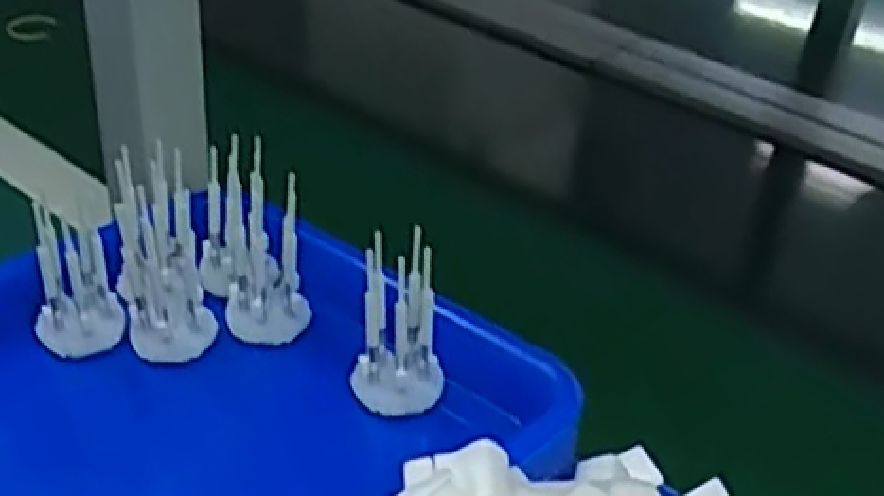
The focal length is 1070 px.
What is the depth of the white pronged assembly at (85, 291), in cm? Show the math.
Edges: (61, 217), (64, 359)
Real size ≈ 6.3 cm
Size in the image = sqrt((64 - 61)^2 + (359 - 217)^2) = 142 px
Distance = focal length * real size / size in the image = 1070 * 6.3 / 142 = 47.5 cm
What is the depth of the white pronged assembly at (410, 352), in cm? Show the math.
Edges: (378, 230), (397, 417)
Real size ≈ 7.8 cm
Size in the image = sqrt((397 - 378)^2 + (417 - 230)^2) = 188 px
Distance = focal length * real size / size in the image = 1070 * 7.8 / 188 = 44.4 cm
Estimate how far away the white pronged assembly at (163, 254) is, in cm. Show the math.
Edges: (127, 146), (176, 363)
Real size ≈ 10.2 cm
Size in the image = sqrt((176 - 127)^2 + (363 - 146)^2) = 222 px
Distance = focal length * real size / size in the image = 1070 * 10.2 / 222 = 49.2 cm
